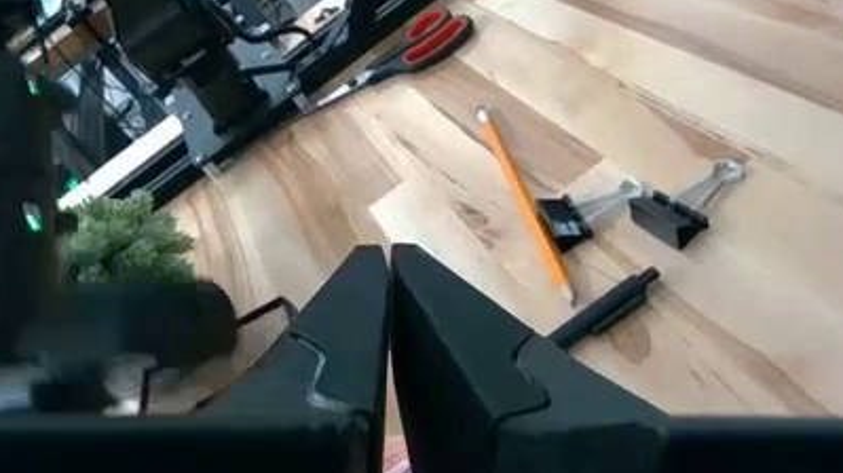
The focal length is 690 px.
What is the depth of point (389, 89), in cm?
59.7
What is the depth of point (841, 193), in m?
0.311
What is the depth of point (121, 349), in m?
0.250
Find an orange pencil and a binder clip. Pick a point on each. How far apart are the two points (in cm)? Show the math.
Orange pencil: at (527, 205), depth ≈ 40.5 cm
Binder clip: at (569, 216), depth ≈ 38.1 cm
Gap in the image plane ≈ 1.8 cm
Depth gap = 40.5 - 38.1 = 2.4 cm
Distance = √(gap in the image plane² + depth gap²) = √(1.8² + 2.4²) = 3.0 cm
